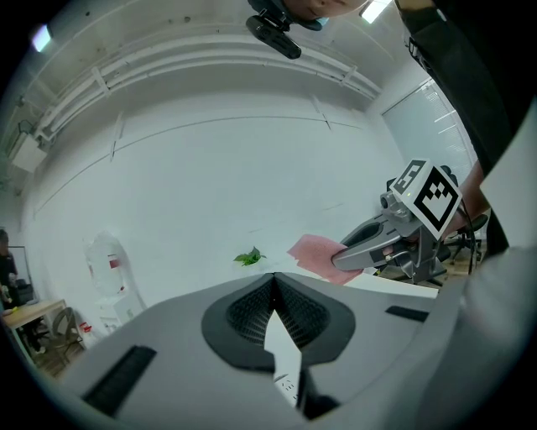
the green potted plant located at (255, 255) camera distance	92 centimetres
